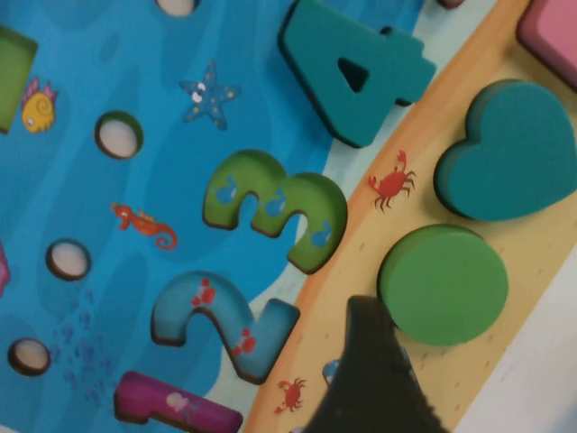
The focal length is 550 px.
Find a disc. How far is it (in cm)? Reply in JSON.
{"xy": [442, 283], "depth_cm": 15.6}
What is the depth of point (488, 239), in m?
0.160
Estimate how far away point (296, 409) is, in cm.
17.3
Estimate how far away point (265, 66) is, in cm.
14.7
